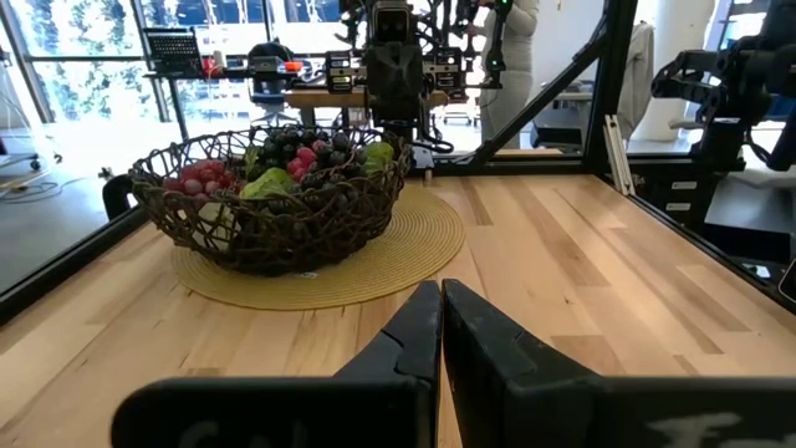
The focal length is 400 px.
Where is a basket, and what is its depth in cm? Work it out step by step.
Pixel: (280, 234)
Edge pixels: (136, 197), (392, 204)
Size in the image = √((392 - 136)² + (204 - 197)²) = 256 px
Real size ≈ 25.4 cm
Distance = focal length · real size / size in the image = 400 · 25.4 / 256 = 39.7 cm
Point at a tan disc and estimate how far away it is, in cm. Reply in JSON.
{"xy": [418, 244], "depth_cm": 49.6}
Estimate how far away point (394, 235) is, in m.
0.517
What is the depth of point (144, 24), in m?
3.713
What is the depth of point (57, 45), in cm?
377.3
